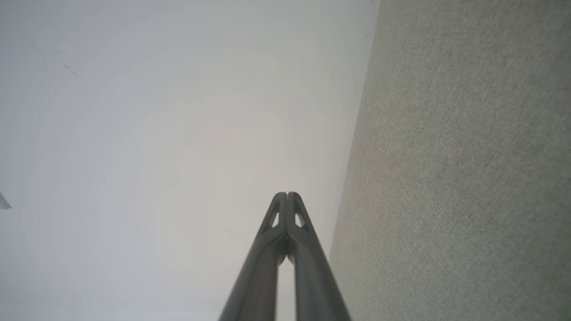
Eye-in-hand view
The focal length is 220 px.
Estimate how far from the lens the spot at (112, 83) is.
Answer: 17.7 in
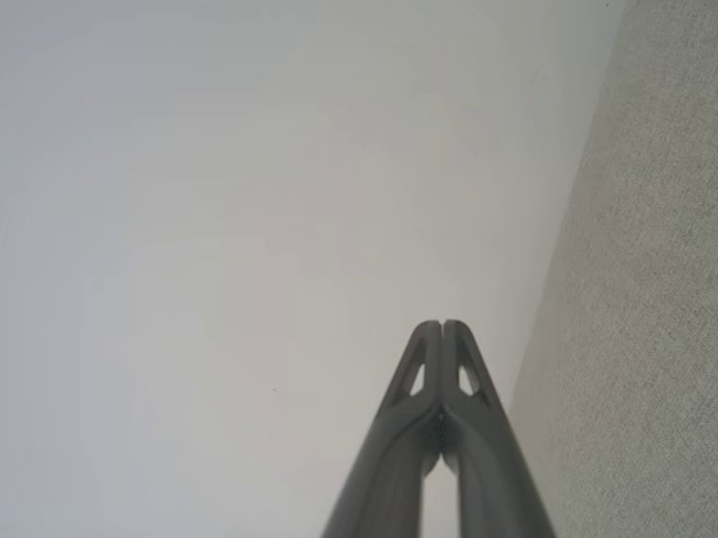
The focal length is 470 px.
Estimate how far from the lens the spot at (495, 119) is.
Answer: 21.2 in
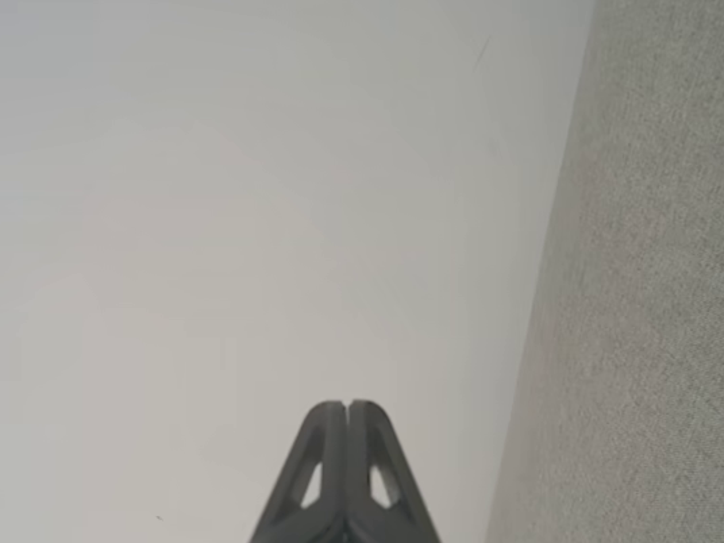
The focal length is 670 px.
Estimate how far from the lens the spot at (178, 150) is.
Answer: 20.2 in
